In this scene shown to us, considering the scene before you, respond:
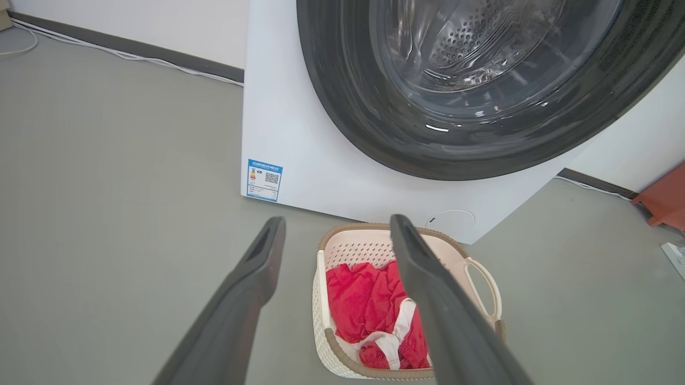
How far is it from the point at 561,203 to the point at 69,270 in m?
1.537

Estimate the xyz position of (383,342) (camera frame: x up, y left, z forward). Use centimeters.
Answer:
(-23.1, -7.0, 43.8)

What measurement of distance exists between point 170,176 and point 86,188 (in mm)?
150

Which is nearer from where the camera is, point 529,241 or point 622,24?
point 622,24

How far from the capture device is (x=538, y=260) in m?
0.823

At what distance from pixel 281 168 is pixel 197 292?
26.6 centimetres

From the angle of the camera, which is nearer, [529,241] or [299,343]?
[299,343]

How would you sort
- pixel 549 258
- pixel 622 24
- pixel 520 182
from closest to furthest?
1. pixel 622 24
2. pixel 520 182
3. pixel 549 258

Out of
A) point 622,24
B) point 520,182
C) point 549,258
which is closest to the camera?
point 622,24

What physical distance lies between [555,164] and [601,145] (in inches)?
35.04

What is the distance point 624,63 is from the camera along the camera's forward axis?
1.204 ft

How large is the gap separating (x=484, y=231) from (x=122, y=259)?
784 millimetres

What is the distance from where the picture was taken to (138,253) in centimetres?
46.1

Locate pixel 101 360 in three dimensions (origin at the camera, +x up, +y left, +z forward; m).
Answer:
(-0.218, 0.334, 0.352)

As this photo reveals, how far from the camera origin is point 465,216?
63.9 cm

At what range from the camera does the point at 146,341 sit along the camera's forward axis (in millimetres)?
384

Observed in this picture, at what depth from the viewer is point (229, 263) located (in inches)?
19.68

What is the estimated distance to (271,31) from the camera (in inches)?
13.76

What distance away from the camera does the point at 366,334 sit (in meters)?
0.472

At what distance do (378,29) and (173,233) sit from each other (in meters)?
0.498

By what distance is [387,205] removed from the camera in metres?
0.605

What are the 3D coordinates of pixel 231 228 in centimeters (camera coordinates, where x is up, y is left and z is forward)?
(-5.2, 22.7, 55.0)
